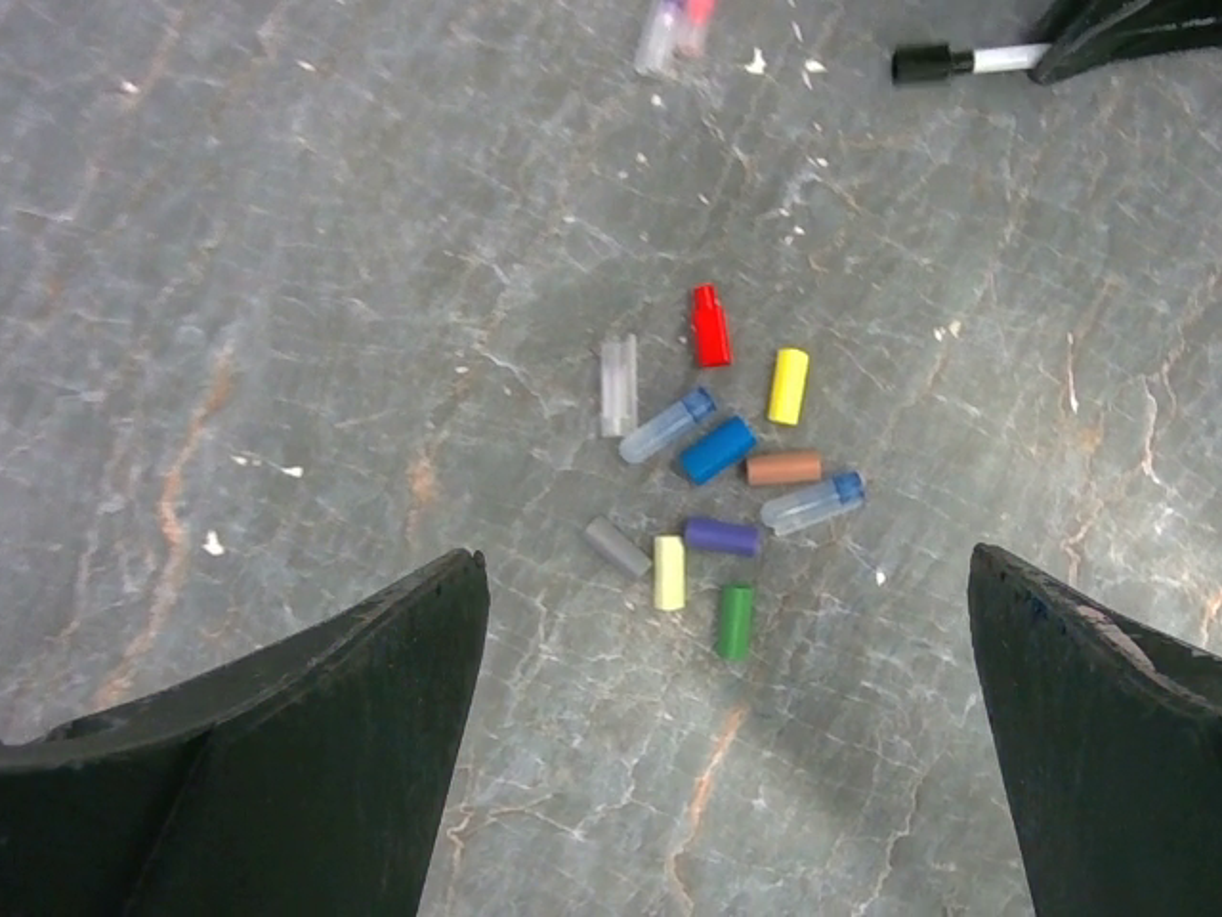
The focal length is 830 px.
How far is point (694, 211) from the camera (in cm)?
35.5
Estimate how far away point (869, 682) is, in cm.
34.9
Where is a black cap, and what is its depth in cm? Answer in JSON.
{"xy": [921, 62], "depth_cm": 35.1}
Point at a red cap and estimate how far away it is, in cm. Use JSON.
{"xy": [713, 352], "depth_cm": 34.2}
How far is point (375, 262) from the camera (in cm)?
35.7
